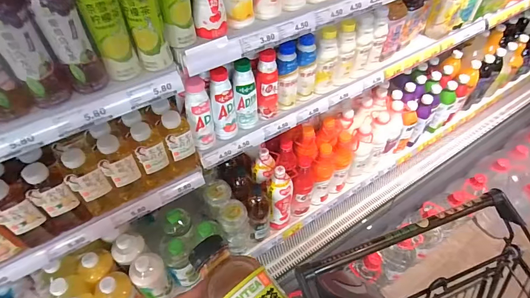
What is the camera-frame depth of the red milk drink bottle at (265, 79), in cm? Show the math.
Edge pixels: (267, 48), (267, 119)
Real size parallel to the image plane ≈ 18.0 cm
Size in the image = 119 − 48 = 71 px
Focal length ≈ 330 px
Distance = focal length × real size / size in the image = 330 × 18.0 / 71 = 83.7 cm
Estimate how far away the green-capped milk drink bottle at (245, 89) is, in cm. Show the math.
Edge pixels: (240, 59), (249, 128)
Real size parallel to the image plane ≈ 17.4 cm
Size in the image = √((249 − 240)² + (128 − 59)²) = 70 px
Distance = focal length × real size / size in the image = 330 × 17.4 / 70 = 82.0 cm
